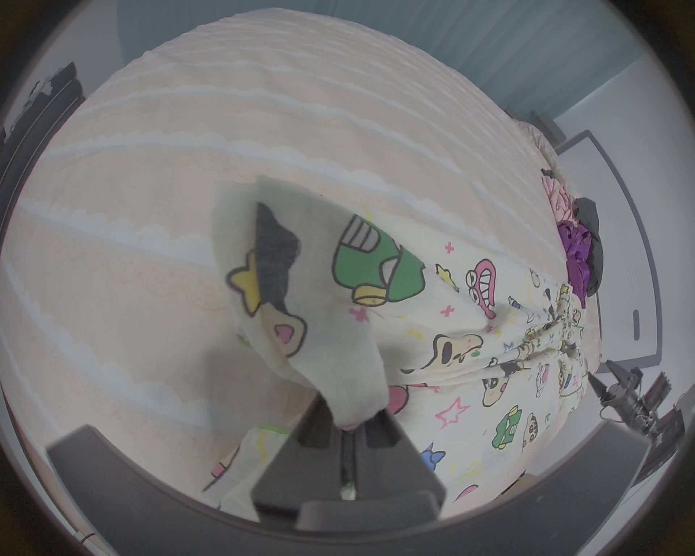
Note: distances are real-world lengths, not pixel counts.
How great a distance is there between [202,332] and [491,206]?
28.8 centimetres

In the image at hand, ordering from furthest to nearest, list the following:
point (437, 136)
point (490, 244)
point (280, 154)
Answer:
point (437, 136) > point (490, 244) > point (280, 154)

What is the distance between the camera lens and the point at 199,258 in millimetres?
80

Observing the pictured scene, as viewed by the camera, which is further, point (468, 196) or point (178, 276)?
point (468, 196)

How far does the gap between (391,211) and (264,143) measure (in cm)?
10.1

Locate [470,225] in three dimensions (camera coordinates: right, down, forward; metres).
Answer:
(0.116, -0.049, 0.154)

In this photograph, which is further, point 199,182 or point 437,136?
point 437,136

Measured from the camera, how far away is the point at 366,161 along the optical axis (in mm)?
129

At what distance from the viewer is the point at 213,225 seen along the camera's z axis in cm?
8.5

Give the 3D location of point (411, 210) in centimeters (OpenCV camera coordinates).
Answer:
(4.7, -5.0, 13.0)

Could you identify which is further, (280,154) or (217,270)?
(280,154)

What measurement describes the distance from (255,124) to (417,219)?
0.467ft

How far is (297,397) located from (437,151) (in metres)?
0.251

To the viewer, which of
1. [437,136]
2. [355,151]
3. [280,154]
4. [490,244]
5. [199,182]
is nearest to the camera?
[199,182]

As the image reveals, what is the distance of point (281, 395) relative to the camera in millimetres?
77

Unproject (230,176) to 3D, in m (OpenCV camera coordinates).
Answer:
(-0.070, -0.061, 0.094)

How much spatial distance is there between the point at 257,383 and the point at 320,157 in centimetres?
14.2

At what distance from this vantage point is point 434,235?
121 millimetres

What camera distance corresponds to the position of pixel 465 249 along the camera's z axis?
12.8 centimetres

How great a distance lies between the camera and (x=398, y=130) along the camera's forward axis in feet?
0.514

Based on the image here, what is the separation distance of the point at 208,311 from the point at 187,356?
0.024 metres

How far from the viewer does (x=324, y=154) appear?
4.66 inches

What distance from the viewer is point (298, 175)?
10.8cm
